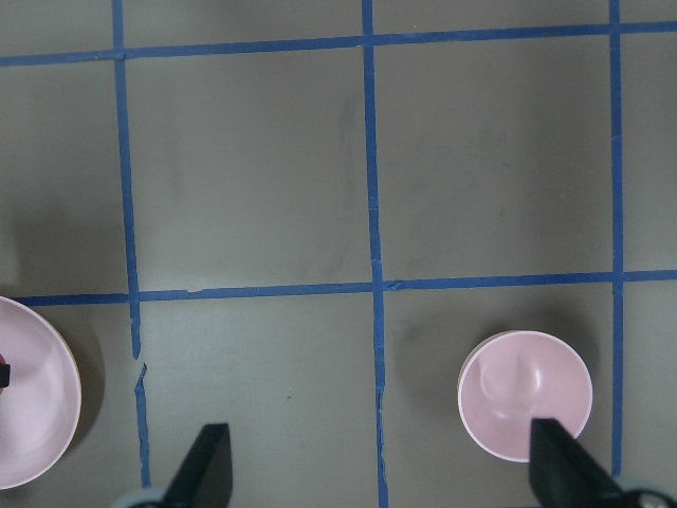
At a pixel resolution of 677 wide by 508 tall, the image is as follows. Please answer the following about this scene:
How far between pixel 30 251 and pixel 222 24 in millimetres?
295

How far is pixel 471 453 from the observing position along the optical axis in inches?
19.67

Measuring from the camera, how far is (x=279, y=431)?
1.640 ft

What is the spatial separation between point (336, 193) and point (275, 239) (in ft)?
0.249

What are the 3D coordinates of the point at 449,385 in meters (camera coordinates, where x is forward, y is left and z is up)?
(0.495, -0.110, -0.131)

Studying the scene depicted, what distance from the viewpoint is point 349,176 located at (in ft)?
1.572

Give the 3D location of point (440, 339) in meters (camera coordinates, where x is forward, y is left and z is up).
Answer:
(0.491, -0.101, -0.083)

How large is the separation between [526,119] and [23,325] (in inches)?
20.99

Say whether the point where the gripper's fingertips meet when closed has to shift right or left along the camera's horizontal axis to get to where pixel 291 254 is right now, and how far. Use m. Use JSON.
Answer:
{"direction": "left", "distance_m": 0.060}

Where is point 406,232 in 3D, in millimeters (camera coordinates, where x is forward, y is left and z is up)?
(483, -66, 23)

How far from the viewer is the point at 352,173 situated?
47.9cm

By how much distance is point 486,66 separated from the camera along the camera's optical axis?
0.469 metres

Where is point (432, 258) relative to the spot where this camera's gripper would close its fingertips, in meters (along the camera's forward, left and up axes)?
(0.324, -0.079, 0.055)

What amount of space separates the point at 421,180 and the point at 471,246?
0.081 m

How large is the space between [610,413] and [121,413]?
19.57 inches

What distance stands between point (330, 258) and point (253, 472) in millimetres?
234

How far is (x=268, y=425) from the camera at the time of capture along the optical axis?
499mm

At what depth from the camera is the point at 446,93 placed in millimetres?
471

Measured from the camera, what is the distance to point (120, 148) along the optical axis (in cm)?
48.1

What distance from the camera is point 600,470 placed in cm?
11.5

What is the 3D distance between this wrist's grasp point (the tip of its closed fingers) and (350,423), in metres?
0.356

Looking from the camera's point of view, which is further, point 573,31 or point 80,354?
point 80,354

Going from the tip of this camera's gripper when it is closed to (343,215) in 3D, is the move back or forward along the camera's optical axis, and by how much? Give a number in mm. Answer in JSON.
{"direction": "forward", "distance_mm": 322}
